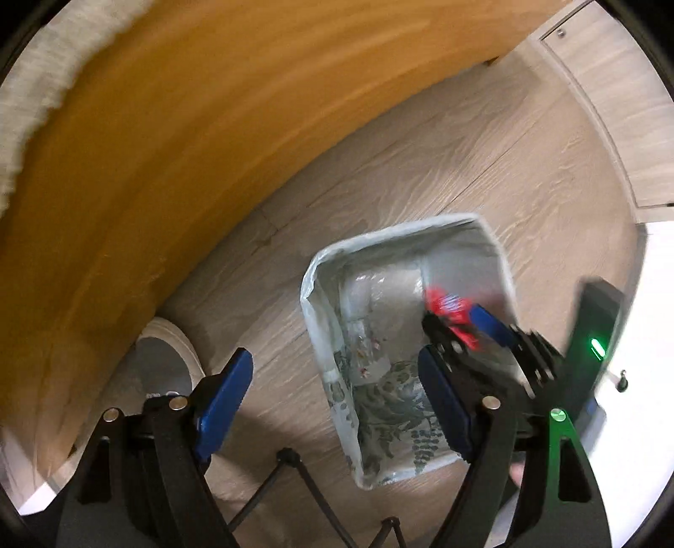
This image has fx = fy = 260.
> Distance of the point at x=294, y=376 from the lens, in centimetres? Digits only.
37.0
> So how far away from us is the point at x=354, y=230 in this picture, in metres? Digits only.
0.351
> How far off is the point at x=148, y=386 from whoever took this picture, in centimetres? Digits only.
31.0
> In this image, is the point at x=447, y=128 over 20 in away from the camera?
Nope
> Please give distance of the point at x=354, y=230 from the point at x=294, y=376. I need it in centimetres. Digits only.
23.0
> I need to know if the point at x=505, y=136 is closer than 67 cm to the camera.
Yep
